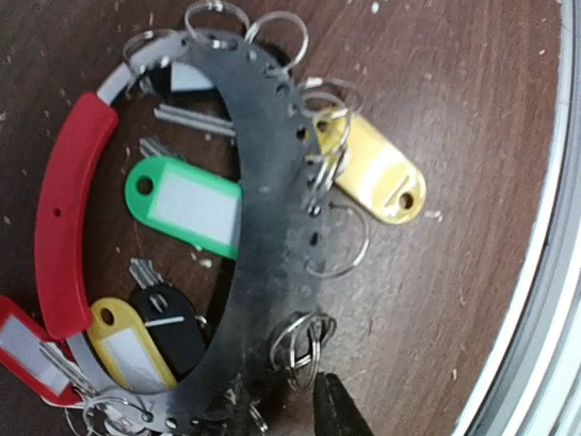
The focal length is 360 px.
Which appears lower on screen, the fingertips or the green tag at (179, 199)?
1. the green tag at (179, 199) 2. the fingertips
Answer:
2.
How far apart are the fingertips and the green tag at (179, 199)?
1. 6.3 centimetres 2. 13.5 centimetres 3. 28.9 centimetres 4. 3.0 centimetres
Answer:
1.
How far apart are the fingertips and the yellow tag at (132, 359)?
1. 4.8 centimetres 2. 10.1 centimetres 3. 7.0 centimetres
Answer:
1.
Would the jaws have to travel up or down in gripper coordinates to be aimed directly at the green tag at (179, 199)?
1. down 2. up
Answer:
2.
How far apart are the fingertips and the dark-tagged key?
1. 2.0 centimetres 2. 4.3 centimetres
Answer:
2.
